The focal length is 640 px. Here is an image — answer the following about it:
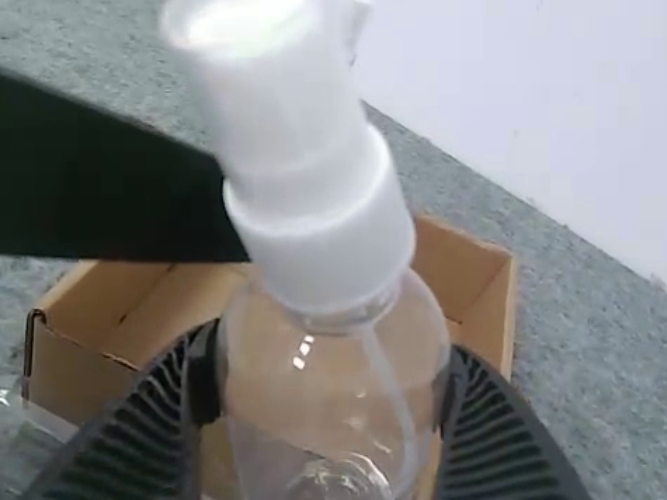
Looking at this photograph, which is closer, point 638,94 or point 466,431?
point 466,431

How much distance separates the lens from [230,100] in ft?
0.225

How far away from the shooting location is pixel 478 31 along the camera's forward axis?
46.5cm

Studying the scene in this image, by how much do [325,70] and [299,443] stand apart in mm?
65

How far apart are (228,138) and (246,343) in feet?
0.145

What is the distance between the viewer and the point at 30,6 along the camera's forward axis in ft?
1.487

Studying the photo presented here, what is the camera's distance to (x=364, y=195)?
81 millimetres

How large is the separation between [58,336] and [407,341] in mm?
151

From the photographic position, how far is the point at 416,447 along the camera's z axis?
0.113m

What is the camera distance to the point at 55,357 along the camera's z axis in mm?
218

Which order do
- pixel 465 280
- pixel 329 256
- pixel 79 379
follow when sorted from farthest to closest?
pixel 465 280 > pixel 79 379 > pixel 329 256

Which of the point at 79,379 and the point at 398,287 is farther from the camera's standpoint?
the point at 79,379

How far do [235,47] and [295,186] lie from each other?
0.019m

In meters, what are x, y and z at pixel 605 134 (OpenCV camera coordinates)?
(0.190, -0.081, 0.444)

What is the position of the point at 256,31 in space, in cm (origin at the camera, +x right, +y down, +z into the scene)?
(-0.8, -2.3, 6.5)

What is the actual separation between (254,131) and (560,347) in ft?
1.096

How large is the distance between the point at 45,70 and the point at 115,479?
0.378 m

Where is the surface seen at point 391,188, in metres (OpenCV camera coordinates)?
(0.008, -0.008, 0.084)

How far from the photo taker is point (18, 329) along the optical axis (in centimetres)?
25.6

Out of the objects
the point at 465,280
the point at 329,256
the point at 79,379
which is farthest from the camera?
the point at 465,280

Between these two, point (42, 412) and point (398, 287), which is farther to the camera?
point (42, 412)

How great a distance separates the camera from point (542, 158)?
47.5cm

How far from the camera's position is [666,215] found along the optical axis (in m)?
0.443
